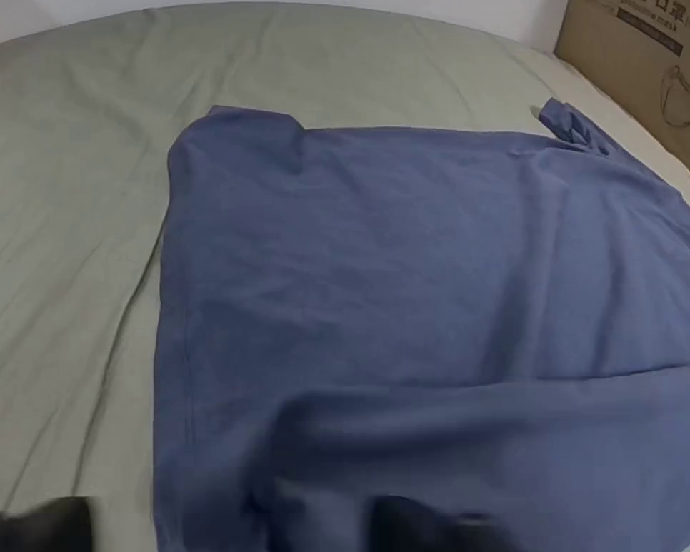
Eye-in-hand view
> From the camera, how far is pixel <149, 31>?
Its depth is about 55.7 cm.
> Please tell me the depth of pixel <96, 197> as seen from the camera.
24.5 cm, roughly.
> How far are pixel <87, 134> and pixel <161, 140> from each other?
That's roughly 7.9 cm.
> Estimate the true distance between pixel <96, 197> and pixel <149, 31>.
~49.8 cm
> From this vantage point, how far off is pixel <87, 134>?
About 30.4 cm from the camera.
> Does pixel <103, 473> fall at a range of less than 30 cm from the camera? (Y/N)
Y
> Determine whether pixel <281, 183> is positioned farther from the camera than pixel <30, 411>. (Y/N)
Y
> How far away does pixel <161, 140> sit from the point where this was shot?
30.4 cm or so.
